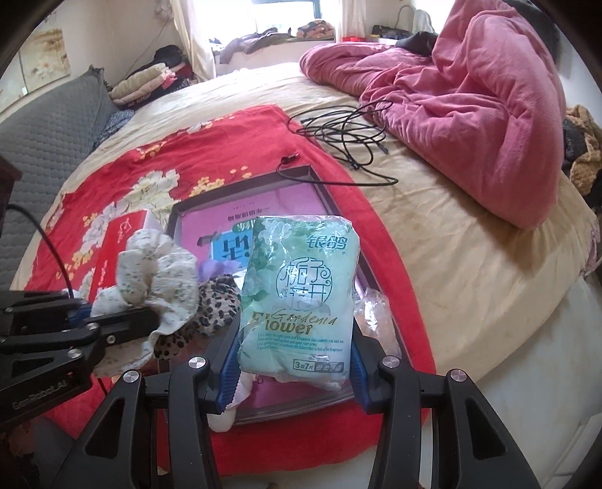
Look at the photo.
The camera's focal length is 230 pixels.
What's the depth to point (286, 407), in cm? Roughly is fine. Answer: Depth: 18 centimeters.
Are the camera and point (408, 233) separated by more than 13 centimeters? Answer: Yep.
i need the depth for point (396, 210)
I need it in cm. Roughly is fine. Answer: Roughly 31 centimeters from the viewpoint.
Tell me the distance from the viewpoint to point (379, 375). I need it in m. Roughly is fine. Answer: Somewhere near 0.07 meters.
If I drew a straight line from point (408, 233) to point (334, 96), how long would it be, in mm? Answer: The distance is about 645 millimeters.
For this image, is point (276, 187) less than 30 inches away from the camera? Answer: Yep.
